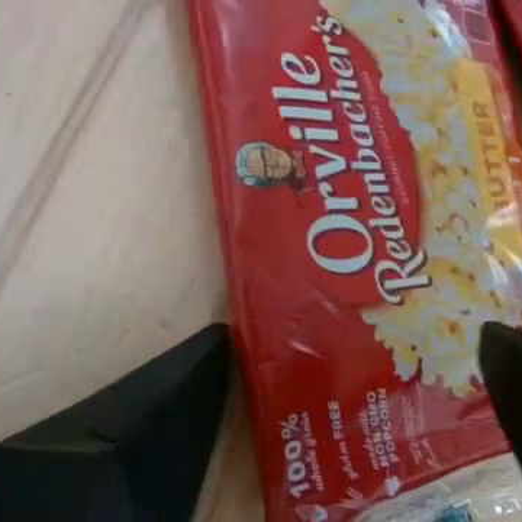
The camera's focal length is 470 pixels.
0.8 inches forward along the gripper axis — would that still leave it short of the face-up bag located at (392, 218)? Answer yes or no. no
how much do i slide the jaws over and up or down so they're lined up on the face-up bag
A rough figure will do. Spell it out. zero inches to the right, one inch up
